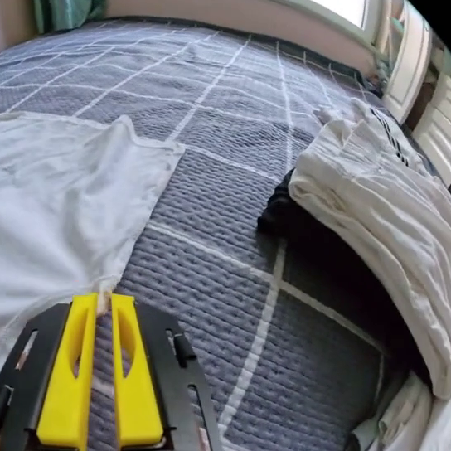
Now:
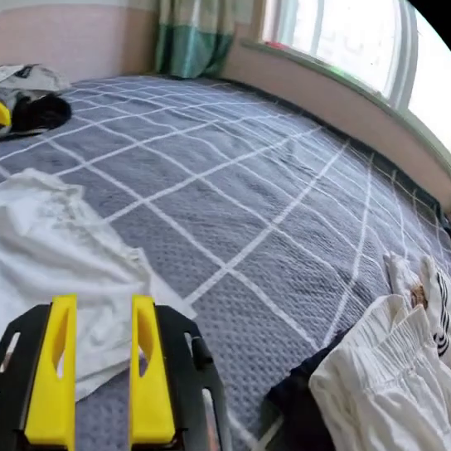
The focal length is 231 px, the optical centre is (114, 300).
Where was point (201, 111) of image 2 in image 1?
[95, 46]
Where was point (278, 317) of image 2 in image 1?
[233, 167]
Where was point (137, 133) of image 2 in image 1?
[39, 79]
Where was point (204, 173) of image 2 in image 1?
[115, 86]
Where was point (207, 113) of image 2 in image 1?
[102, 46]
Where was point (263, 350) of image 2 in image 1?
[232, 193]
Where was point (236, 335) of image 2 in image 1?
[201, 188]
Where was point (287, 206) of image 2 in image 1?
[204, 90]
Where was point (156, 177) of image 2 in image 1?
[70, 102]
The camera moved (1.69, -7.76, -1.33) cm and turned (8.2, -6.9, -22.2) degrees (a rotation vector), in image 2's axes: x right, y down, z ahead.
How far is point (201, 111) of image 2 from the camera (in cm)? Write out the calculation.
Match in image 1: (95, 46)
Lens distortion: too large to triangulate
Depth ~ 60.0 cm
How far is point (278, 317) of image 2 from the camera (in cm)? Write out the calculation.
Match in image 1: (233, 167)
Lens distortion: too large to triangulate
Depth ~ 24.0 cm
